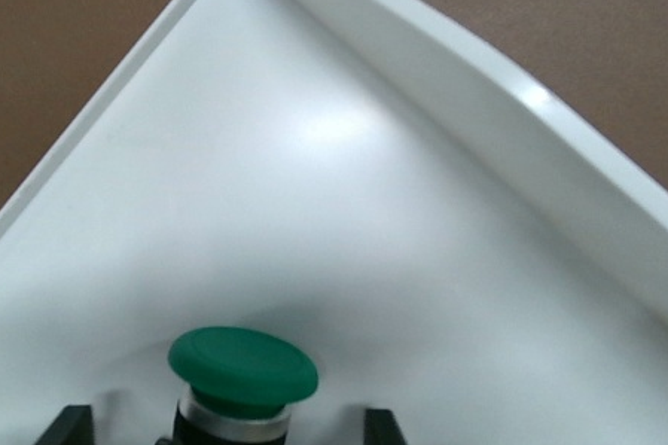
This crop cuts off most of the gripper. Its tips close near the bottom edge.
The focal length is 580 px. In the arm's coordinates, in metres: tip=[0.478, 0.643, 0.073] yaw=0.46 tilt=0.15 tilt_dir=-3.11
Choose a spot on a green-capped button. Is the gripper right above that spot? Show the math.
Green-capped button: pixel (243, 372)
Spot straight below the gripper: (233, 432)
Error right in the image ≈ 0.006 m
Error up in the image ≈ 0.024 m
Image right, in the arm's axes = (cos(yaw), sin(yaw)) = (cos(0.46), sin(0.46)) = (0.896, 0.444)
Image up, in the arm's axes = (-sin(yaw), cos(yaw)) = (-0.444, 0.896)
Move = error right × image right + error up × image up = 0.006 × (0.896, 0.444) + 0.024 × (-0.444, 0.896) = (-0.005, 0.024) m
Goal = tip + move = (0.478, 0.643) + (-0.005, 0.024) = (0.473, 0.667) m
Length of the move = √((-0.005)² + 0.024²) = 0.025 m
Lined up (within 0.02 m)? 0.025 ≥ 0.02, so no
